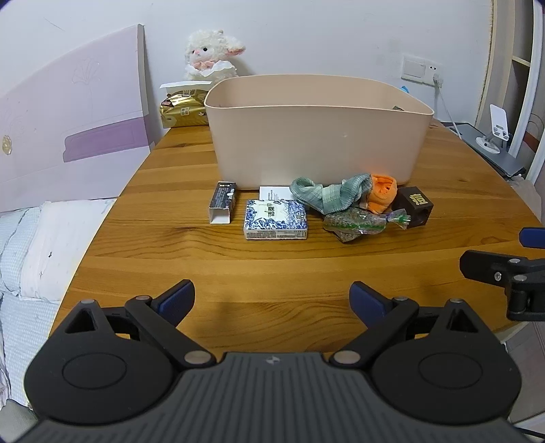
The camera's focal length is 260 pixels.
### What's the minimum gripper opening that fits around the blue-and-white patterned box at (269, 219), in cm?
~4.5 centimeters

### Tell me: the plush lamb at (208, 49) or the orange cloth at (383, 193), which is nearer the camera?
the orange cloth

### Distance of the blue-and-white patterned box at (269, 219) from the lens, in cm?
~26.6 centimeters

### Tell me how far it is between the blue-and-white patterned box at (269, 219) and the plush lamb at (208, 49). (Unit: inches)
~20.7 inches

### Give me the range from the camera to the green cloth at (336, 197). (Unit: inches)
~10.0 inches

